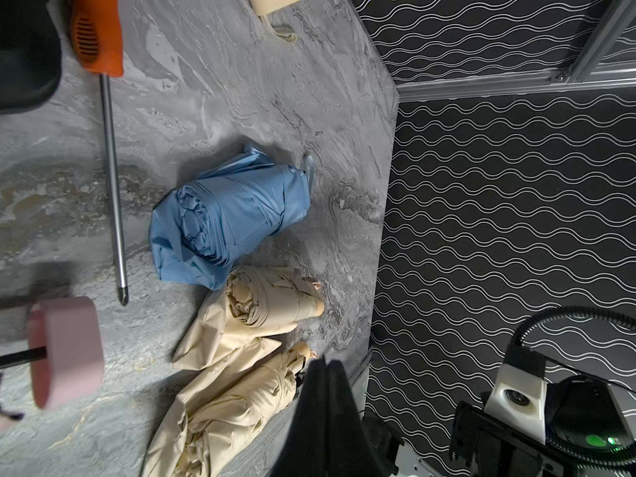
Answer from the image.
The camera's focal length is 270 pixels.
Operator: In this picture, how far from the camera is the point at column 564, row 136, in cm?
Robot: 59.9 centimetres
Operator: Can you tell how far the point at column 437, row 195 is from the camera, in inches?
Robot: 29.3 inches
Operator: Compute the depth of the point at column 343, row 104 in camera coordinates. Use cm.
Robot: 46.1 centimetres
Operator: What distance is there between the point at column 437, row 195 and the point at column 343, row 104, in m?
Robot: 0.423 metres
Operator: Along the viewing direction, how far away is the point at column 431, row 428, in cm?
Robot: 74.8 centimetres
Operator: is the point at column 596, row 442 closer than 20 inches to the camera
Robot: yes
